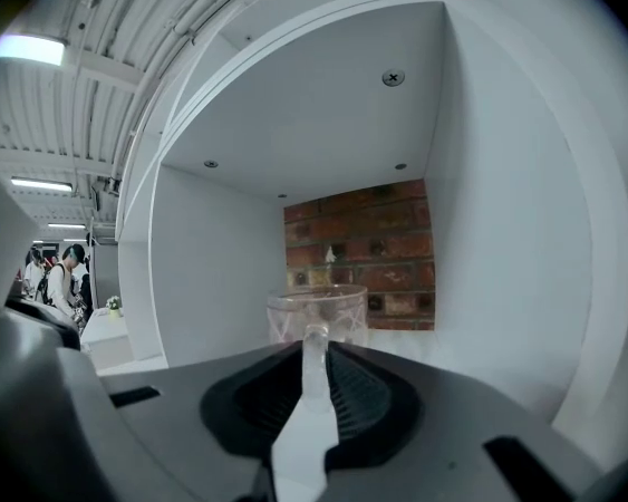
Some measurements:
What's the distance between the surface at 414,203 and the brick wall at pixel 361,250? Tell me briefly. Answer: I get 14.3cm.
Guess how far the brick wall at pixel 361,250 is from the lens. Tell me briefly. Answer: Maybe 34.7cm.
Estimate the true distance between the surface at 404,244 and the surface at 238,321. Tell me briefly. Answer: Around 32.0cm, point to point.
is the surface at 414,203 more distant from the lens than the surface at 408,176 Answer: Yes.
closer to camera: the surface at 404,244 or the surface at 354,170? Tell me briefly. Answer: Closer: the surface at 354,170
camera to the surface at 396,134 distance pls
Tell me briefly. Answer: About 13.6cm.
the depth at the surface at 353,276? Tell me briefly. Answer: Around 35.5cm.
